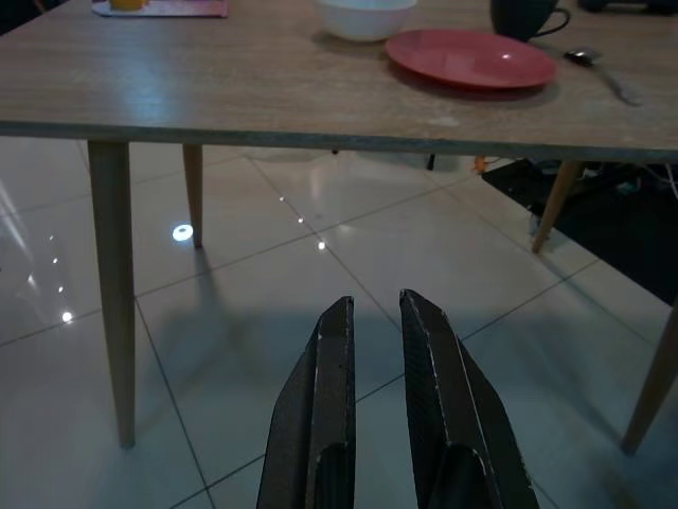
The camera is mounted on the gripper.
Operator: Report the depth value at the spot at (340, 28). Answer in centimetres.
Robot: The estimated depth of the spot at (340, 28) from the camera is 55.4 centimetres.
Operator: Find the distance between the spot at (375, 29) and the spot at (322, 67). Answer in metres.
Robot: The segment joining the spot at (375, 29) and the spot at (322, 67) has a length of 0.102 metres.
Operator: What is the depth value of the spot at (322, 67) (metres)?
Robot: The distance from the camera to the spot at (322, 67) is 0.495 metres.
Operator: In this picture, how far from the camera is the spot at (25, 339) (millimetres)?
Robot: Measured from the camera, the spot at (25, 339) is 1044 millimetres away.
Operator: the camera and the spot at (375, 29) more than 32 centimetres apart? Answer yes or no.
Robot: Yes.
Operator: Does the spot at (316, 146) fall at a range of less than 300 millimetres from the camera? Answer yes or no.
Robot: No.
